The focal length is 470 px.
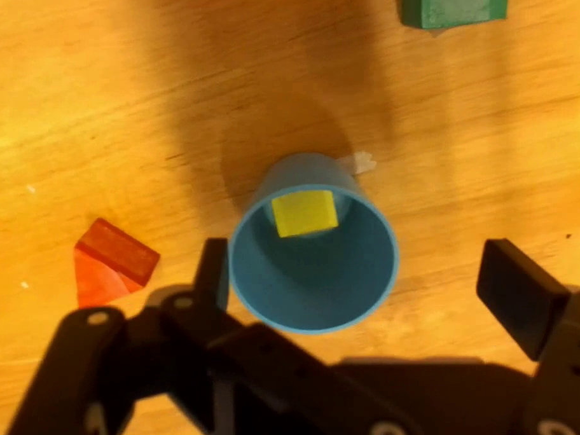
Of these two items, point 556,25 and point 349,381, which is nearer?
point 349,381

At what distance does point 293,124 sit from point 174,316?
0.188 metres

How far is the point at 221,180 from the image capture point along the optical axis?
0.291 metres

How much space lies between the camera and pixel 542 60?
0.260 m

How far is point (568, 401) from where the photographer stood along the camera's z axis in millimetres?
75

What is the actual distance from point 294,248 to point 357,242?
0.044 metres

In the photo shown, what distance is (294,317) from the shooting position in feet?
0.758

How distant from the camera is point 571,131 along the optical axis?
27.6cm

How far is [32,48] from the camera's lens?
10.25 inches

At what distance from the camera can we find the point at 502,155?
28.1cm

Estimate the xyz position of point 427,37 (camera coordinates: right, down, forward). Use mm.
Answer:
(74, -98, 257)

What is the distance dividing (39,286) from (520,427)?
0.331 metres

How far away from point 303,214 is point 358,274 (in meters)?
0.042

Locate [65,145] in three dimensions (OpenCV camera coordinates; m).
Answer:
(-0.138, -0.044, 0.283)

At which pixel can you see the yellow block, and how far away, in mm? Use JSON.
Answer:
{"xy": [306, 213], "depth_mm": 249}

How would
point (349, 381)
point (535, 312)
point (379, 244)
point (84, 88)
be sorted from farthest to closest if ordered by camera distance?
point (84, 88)
point (379, 244)
point (535, 312)
point (349, 381)

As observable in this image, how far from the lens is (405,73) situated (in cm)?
26.4

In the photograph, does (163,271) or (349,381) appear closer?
(349,381)
